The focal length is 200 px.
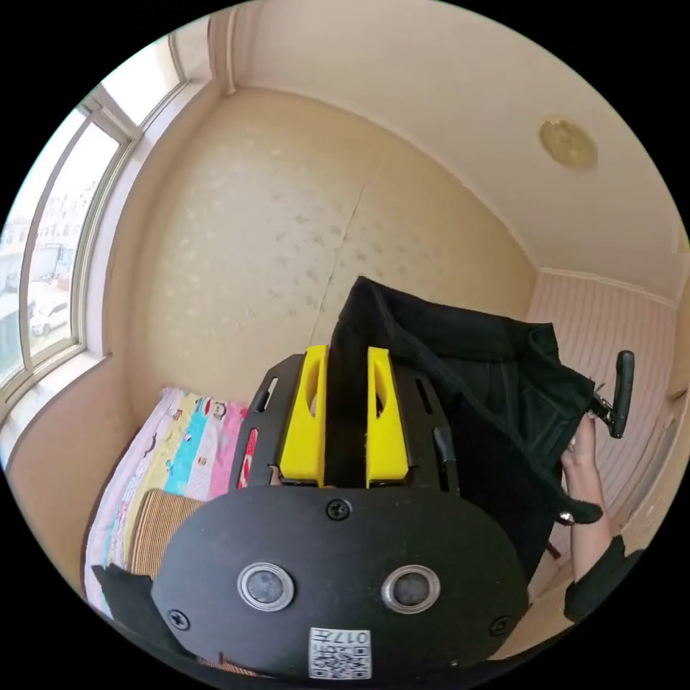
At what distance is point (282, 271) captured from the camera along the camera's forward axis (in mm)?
1003

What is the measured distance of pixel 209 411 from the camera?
1.004 meters

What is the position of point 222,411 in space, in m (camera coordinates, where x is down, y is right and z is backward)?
(0.355, -0.756, -1.055)

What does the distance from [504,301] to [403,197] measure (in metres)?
1.380

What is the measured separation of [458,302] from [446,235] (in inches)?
20.43

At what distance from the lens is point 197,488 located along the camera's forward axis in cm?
57.6

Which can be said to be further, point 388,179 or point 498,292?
point 498,292

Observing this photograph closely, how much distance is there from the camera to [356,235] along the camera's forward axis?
1050mm

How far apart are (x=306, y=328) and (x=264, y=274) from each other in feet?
1.254

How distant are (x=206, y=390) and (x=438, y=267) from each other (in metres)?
1.753

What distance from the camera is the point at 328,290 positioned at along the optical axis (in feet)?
3.663

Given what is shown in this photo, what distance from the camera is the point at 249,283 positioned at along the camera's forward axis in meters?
0.970

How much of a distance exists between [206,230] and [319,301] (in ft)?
2.467

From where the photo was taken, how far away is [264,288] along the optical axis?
1004 millimetres

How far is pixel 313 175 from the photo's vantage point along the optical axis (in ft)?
2.793

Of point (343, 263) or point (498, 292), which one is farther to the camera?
point (498, 292)

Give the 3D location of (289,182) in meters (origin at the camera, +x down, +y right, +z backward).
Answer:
(-0.909, -0.314, -0.830)

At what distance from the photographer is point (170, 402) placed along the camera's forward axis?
89.6 cm

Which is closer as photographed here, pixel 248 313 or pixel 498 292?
pixel 248 313

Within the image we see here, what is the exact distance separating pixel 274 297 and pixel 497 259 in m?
1.857

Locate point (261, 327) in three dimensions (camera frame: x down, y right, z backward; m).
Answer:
(-0.140, -0.485, -1.071)
